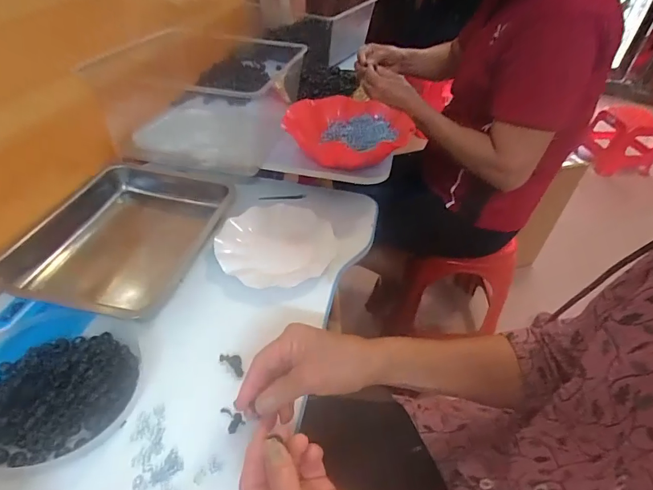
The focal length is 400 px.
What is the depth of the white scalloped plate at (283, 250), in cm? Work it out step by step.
Endpoints: (213, 243), (338, 243)
Physical size ~ 19.5 cm
Size in pixels = 338 - 213 = 125 px
Depth = focal length * physical size / size in pixels = 400 * 19.5 / 125 = 62.4 cm
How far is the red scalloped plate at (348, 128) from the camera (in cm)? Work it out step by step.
Endpoints: (282, 124), (413, 133)
Physical size ~ 24.1 cm
Size in pixels = sqrt((413 - 282)**2 + (133 - 124)**2) = 131 px
Depth = focal length * physical size / size in pixels = 400 * 24.1 / 131 = 73.6 cm
